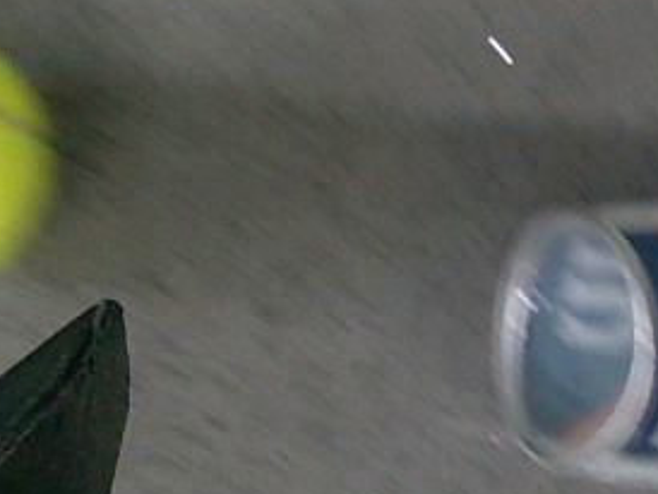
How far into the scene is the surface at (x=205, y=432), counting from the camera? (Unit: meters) 0.296
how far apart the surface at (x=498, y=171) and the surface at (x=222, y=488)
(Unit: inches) 5.4
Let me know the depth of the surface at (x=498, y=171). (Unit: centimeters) 33.0
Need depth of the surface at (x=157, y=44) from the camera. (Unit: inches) 11.7
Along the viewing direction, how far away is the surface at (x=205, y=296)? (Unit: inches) 11.7
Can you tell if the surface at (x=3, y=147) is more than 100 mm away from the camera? yep
